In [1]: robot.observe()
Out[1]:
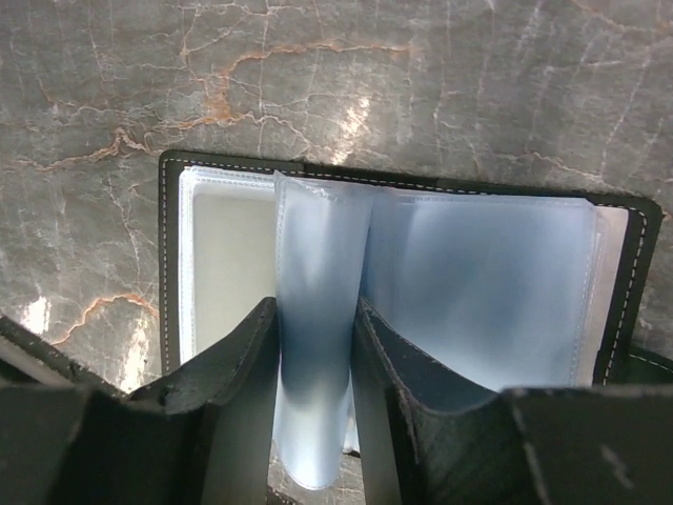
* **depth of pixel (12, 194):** 19.8 centimeters
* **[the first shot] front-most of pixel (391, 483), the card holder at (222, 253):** pixel (391, 483)
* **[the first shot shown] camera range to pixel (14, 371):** 23.2 centimeters
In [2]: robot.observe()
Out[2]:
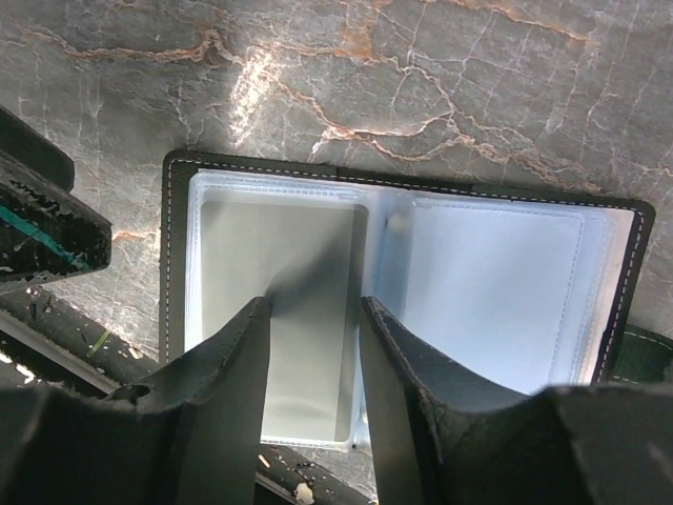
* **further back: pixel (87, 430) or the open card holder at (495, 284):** the open card holder at (495, 284)
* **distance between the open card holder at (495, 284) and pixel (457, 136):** 5.0 centimeters
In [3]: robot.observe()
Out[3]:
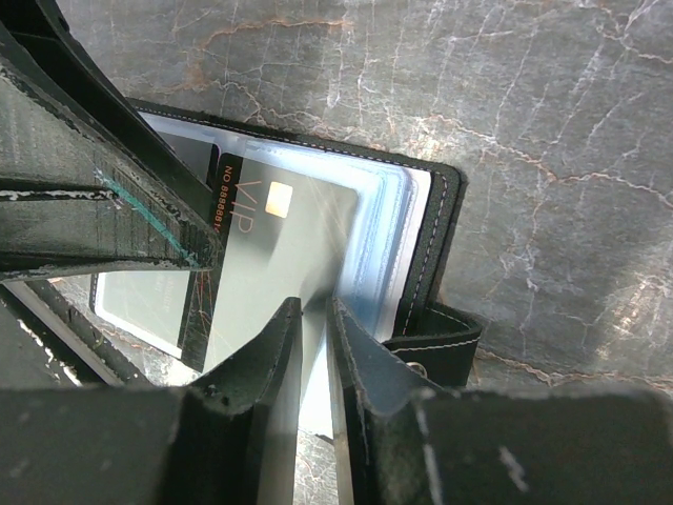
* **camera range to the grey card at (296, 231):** 15.4 centimeters
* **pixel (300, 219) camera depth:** 15.3 centimeters
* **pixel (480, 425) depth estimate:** 3.2 centimeters
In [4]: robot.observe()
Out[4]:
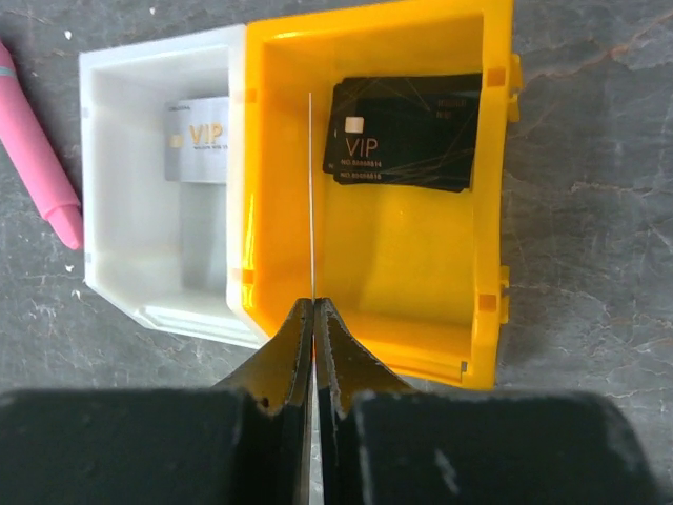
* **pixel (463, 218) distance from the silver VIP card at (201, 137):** 17.5 centimeters
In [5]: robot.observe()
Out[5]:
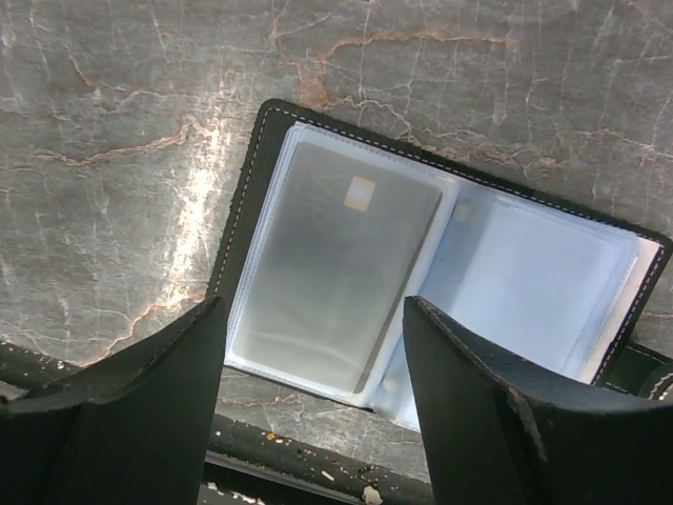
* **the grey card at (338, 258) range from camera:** 16.6 centimeters
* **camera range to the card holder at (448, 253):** 16.4 centimeters
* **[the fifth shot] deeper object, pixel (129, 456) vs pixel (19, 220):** pixel (19, 220)
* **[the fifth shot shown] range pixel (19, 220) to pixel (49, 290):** 3.0 centimeters
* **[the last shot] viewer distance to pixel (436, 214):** 16.0 centimeters
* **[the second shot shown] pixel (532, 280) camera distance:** 15.1 centimeters
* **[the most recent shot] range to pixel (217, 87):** 15.8 centimeters
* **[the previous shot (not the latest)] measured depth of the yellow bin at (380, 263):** 27.9 centimeters
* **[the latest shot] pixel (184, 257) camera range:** 17.3 centimeters
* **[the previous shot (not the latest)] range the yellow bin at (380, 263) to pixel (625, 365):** 13.8 centimeters
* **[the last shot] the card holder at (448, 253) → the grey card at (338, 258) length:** 4.0 centimeters
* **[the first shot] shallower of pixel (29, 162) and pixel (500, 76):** pixel (500, 76)
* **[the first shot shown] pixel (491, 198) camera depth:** 13.4 centimeters
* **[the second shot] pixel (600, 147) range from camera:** 14.3 centimeters
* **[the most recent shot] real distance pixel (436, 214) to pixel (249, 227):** 6.7 centimeters
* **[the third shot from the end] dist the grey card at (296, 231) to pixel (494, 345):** 7.2 centimeters
